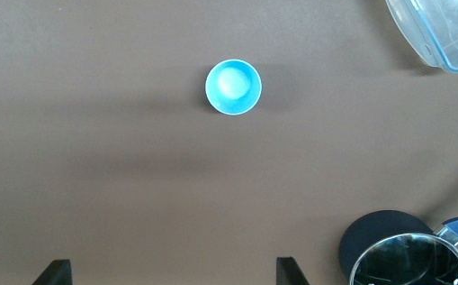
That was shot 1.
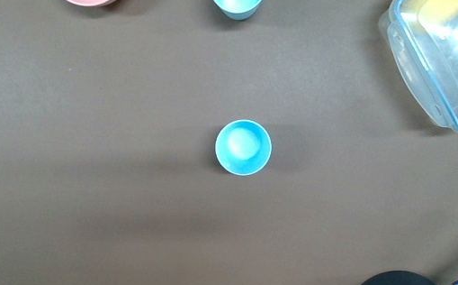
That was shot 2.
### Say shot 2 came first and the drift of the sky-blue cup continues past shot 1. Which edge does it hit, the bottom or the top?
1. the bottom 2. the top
2

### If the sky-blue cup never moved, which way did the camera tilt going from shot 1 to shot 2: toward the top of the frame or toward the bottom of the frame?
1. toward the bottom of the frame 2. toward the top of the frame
2

